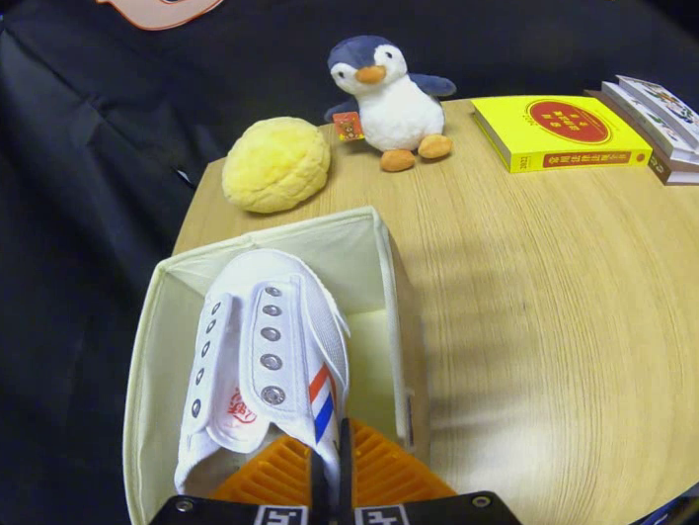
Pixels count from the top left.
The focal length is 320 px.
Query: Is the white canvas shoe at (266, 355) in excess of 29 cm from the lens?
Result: Nope.
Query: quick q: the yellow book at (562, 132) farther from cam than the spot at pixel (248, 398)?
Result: Yep.
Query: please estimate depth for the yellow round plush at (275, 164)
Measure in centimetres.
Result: Roughly 39.3 cm.
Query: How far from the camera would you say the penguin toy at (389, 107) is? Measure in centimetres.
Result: Roughly 38.2 cm.
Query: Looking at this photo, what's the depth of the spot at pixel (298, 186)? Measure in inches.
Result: Roughly 16.5 in.
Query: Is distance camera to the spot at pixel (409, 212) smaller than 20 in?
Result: Yep.
